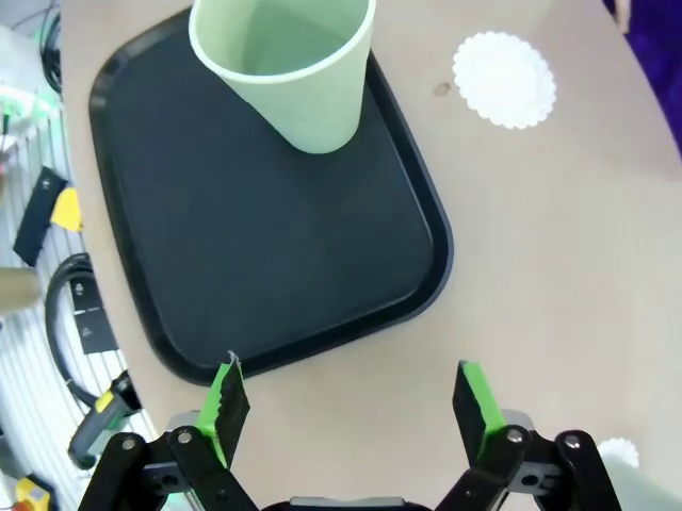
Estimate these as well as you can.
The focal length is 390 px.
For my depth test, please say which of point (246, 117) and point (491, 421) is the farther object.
Point (246, 117) is more distant.
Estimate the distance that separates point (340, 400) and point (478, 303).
I get 5.4 inches.
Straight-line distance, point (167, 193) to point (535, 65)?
Estimated: 13.5 inches.
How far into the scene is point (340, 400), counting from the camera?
Roughly 11.9 inches.
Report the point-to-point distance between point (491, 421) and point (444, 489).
About 10.2 inches, straight-line.
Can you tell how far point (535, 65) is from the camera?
11.2 inches or so.
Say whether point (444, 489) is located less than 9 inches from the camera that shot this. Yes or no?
no
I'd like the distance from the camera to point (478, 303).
That's 11.5 inches.
